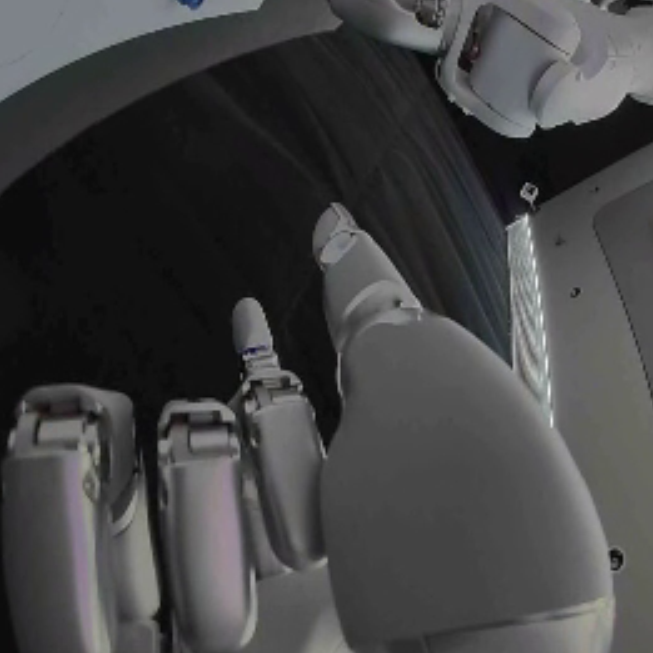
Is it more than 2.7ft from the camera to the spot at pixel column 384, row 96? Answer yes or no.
yes
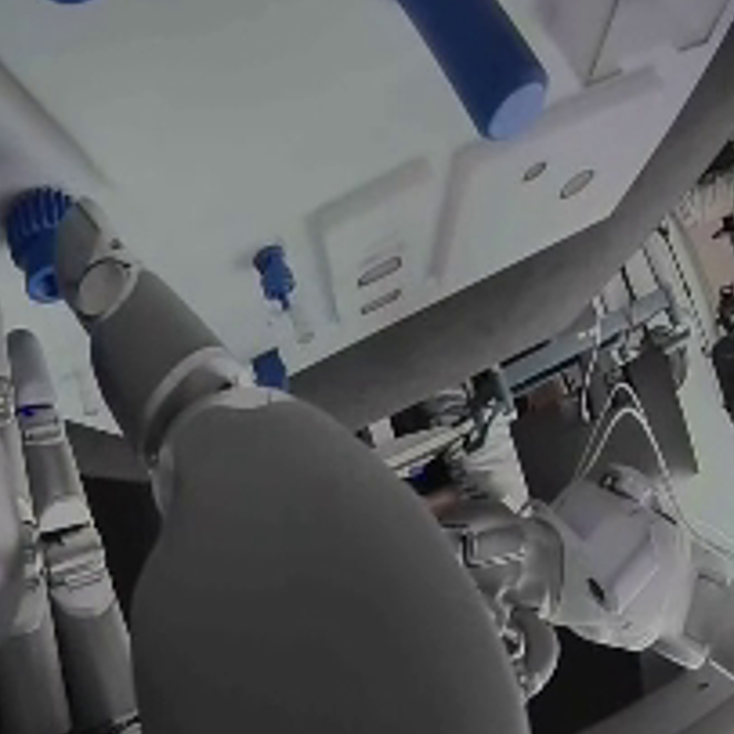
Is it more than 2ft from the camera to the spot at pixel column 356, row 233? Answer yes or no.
no
